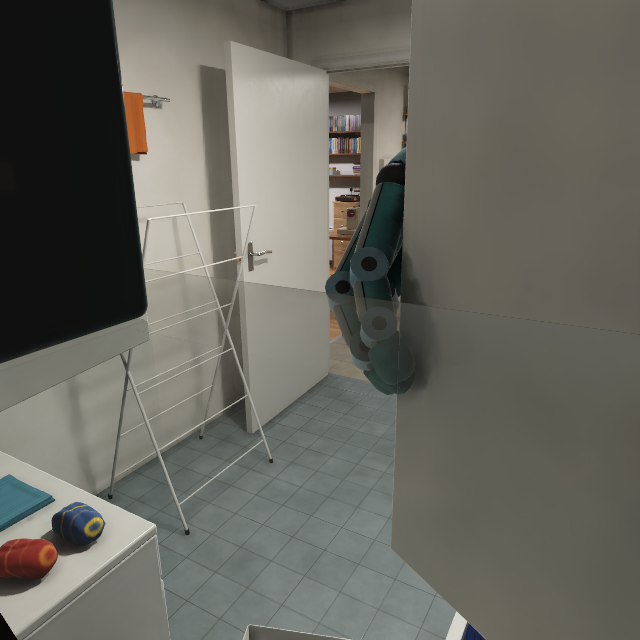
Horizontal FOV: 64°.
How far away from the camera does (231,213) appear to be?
2913 mm

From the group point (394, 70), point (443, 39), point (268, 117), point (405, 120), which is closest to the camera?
point (443, 39)

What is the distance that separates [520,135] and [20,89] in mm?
180

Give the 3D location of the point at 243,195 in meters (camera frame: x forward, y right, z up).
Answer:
(2.505, -0.377, 0.613)

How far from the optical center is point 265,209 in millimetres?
2687

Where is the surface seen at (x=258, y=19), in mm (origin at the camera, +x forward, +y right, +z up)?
(2877, -348, 1699)

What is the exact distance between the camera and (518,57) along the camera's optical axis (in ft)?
0.597

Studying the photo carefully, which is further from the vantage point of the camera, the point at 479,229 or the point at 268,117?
the point at 268,117

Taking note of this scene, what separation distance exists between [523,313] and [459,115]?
0.279 feet

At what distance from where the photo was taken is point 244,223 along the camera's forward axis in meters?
2.542

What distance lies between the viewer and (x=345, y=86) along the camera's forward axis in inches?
152.75

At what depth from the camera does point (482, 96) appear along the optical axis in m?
0.198

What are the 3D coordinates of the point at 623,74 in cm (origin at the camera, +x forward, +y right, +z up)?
(15.4, 9.2, 7.4)

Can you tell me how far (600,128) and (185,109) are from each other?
2.648m

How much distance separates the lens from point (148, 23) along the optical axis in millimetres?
2252

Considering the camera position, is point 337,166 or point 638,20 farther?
point 337,166

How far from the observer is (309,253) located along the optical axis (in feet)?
10.401

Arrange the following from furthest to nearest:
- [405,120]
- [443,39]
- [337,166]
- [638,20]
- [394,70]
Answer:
[337,166], [405,120], [394,70], [443,39], [638,20]

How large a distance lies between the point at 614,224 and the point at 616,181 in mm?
13

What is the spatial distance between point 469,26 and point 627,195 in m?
0.093

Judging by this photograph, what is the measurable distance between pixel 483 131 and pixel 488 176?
0.057ft

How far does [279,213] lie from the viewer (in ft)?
9.221

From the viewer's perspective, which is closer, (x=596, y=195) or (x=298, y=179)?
(x=596, y=195)
